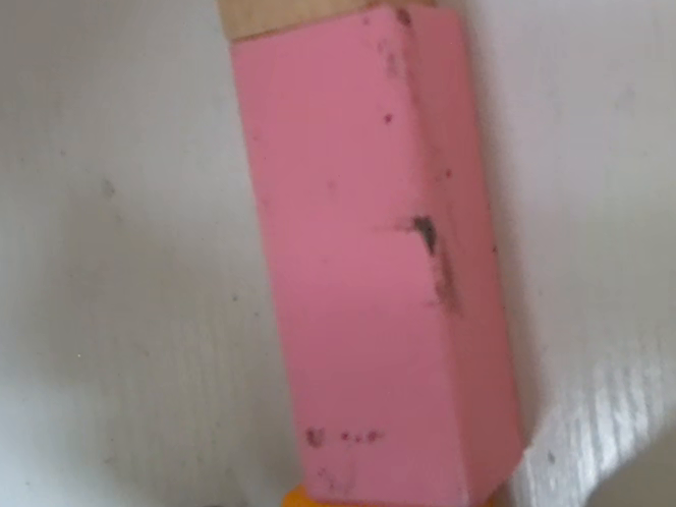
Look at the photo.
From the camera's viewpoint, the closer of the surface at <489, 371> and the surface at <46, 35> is the surface at <489, 371>.
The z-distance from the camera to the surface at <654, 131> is 3 inches.
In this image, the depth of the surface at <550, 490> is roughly 4 inches.
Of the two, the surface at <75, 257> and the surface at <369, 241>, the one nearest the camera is the surface at <369, 241>.
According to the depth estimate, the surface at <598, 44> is 3 inches from the camera.
